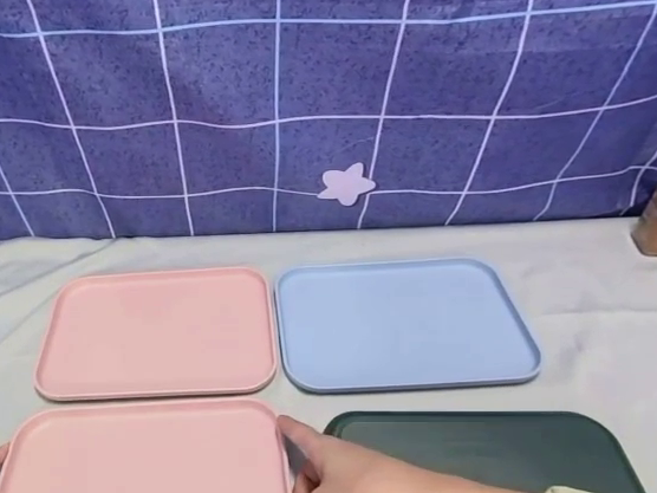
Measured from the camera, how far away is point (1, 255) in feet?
2.110

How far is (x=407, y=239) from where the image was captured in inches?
27.95

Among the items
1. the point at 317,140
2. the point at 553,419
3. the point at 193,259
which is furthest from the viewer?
the point at 193,259

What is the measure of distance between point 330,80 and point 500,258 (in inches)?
11.95

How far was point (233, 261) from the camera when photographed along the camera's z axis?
25.85 inches

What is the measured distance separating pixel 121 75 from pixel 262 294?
0.288 meters

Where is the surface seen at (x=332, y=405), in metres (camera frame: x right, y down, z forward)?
(0.002, 0.155, 0.512)

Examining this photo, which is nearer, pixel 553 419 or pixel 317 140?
pixel 553 419

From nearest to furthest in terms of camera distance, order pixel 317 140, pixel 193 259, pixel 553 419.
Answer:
pixel 553 419, pixel 317 140, pixel 193 259

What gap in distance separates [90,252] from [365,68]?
394 millimetres

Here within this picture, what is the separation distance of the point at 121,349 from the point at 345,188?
310 millimetres

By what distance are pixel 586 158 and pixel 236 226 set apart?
39.0 centimetres

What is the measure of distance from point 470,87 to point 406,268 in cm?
22.3

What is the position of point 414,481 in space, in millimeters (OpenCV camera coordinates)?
(50, 159, 367)

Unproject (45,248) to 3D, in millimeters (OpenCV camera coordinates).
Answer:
(-351, 3, 654)

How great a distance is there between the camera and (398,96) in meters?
0.559

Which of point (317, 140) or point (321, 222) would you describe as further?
point (321, 222)

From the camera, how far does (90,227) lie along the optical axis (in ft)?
2.179

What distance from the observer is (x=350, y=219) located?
70.2cm

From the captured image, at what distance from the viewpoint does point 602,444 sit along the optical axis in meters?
0.513

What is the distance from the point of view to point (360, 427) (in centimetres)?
49.2

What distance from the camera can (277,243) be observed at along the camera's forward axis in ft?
2.275
